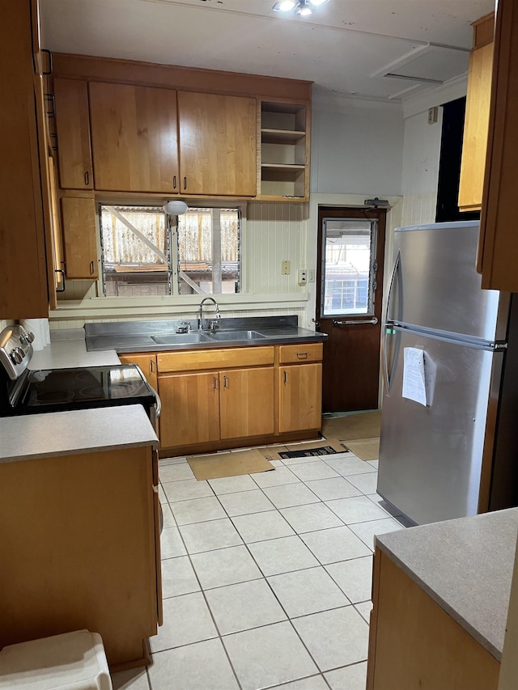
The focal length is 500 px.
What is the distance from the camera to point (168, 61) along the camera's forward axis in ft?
11.1

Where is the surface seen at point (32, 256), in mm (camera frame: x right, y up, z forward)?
(-599, 236, 1314)

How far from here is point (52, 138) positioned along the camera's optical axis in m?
3.21

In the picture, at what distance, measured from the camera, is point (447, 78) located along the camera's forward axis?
12.1 feet

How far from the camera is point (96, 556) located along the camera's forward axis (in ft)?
5.73

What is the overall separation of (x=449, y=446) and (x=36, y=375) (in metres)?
2.14

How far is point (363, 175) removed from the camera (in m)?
4.43

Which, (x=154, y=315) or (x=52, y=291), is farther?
(x=154, y=315)

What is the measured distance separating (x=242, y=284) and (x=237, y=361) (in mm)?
798

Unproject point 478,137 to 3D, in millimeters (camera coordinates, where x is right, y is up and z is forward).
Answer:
(1225, 1155, 2768)

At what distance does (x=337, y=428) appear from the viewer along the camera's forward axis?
438cm

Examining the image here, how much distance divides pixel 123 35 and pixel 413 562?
10.4 ft

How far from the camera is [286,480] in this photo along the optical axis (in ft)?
11.0

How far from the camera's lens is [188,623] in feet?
6.77

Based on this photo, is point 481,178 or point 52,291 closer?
point 52,291

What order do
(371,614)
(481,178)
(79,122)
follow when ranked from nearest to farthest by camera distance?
(371,614) < (481,178) < (79,122)

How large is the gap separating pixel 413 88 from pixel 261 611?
12.7 feet

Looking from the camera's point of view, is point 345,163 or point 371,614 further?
point 345,163

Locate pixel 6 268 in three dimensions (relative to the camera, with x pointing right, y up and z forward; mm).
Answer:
(-659, 199, 1298)

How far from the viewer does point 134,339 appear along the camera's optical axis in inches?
150

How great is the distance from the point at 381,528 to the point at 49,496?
73.4 inches

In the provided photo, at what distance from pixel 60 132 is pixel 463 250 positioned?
2.67 meters

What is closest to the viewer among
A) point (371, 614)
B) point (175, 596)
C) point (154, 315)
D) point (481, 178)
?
point (371, 614)
